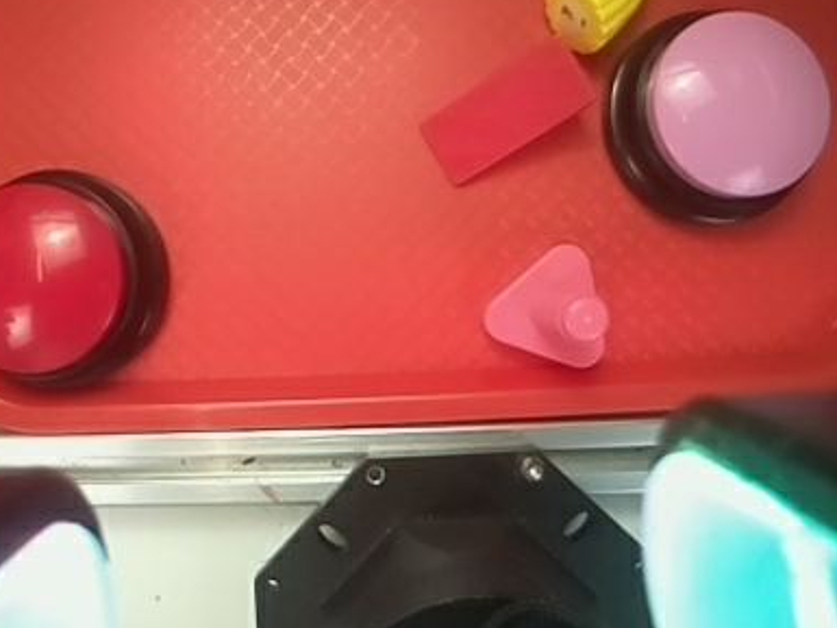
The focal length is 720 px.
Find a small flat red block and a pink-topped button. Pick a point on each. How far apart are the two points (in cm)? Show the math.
Small flat red block: at (507, 116), depth ≈ 28.9 cm
Pink-topped button: at (731, 111), depth ≈ 26.8 cm
Offset across the image ≈ 8.2 cm
Depth offset = 28.9 - 26.8 = 2.1 cm
Total distance = √(offset across the image² + depth offset²) = √(8.2² + 2.1²) = 8.5 cm
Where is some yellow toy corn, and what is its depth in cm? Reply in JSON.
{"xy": [596, 1], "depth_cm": 27.3}
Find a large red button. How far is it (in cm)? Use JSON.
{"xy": [46, 277], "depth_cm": 26.2}
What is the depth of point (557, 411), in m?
0.283
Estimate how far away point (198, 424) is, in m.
0.284
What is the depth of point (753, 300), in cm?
29.7
